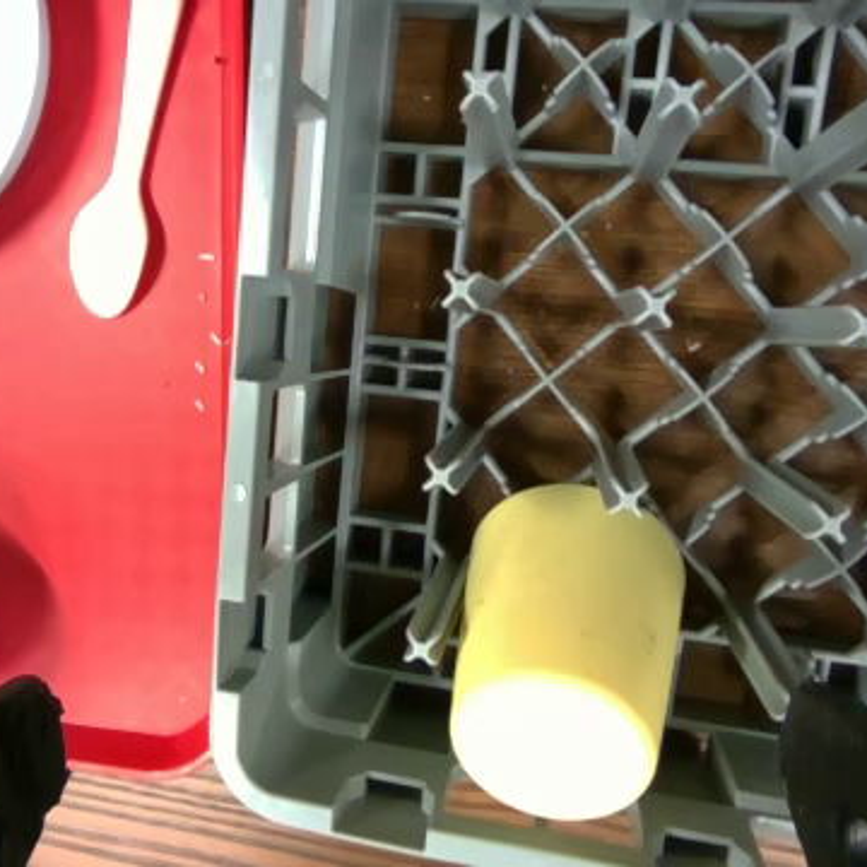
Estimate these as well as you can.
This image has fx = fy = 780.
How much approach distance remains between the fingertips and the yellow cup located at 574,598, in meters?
Around 0.108 meters forward.
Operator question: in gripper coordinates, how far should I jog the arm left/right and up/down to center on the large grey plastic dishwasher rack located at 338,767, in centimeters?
You'd move 2.7 centimeters left and 13.5 centimeters down.
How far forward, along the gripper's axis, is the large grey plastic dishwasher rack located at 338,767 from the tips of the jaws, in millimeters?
Approx. 115 millimeters.
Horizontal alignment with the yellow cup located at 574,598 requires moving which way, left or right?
That's right.
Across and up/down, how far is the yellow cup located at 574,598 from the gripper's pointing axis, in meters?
Shift 0.043 meters right and 0.062 meters down.
